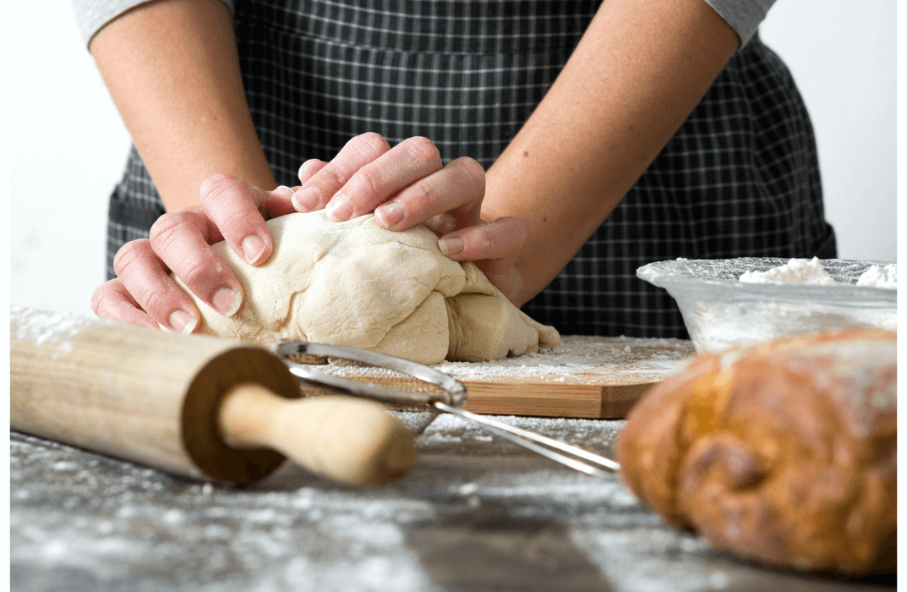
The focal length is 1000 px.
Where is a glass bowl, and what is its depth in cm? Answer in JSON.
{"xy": [768, 303], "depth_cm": 51.4}
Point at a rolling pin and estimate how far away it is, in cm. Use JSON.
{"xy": [189, 405], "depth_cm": 41.1}
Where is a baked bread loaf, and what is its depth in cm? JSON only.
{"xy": [777, 452], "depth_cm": 34.9}
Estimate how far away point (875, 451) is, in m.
0.34
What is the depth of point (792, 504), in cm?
34.4
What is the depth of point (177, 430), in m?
0.41
